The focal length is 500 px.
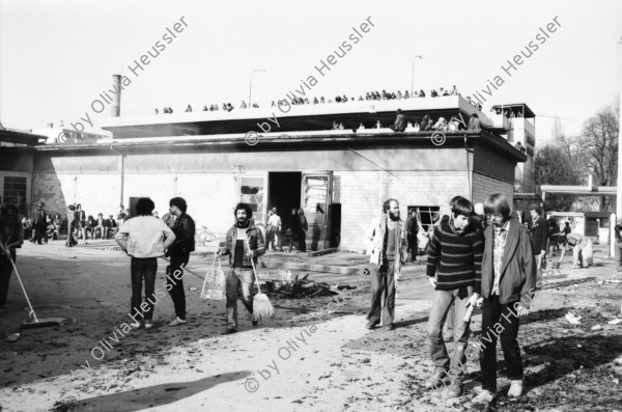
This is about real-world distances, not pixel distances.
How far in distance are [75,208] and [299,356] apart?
741 inches

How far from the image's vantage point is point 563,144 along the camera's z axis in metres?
61.7

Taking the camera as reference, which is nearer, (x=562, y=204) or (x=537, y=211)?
(x=537, y=211)

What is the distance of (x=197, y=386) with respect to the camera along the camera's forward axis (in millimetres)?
5156

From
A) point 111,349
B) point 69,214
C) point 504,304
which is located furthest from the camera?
point 69,214

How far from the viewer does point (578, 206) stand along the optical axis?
207ft

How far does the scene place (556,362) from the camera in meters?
5.95

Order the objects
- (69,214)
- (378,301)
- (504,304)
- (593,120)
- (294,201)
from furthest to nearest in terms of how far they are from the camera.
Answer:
(593,120), (294,201), (69,214), (378,301), (504,304)

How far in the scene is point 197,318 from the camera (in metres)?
8.51

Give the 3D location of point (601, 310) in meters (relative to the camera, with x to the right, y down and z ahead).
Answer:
(5.35, 1.93, 9.29)

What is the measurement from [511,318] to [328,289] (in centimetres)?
684

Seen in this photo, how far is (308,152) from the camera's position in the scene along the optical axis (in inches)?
903

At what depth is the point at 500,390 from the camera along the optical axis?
501 cm

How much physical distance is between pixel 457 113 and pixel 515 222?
2891cm

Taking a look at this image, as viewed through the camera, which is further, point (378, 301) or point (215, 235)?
point (215, 235)

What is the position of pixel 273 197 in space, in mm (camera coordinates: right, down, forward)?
(-1845, -404, 24625)

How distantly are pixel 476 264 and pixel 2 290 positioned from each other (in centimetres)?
757

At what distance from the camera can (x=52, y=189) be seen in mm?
29250

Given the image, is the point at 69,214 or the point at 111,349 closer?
the point at 111,349

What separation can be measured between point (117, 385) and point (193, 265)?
36.8 ft

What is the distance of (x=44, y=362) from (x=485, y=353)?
16.1 ft

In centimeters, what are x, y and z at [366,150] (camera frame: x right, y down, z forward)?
(239, -237, 2177)

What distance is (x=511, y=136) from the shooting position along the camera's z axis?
54.1m
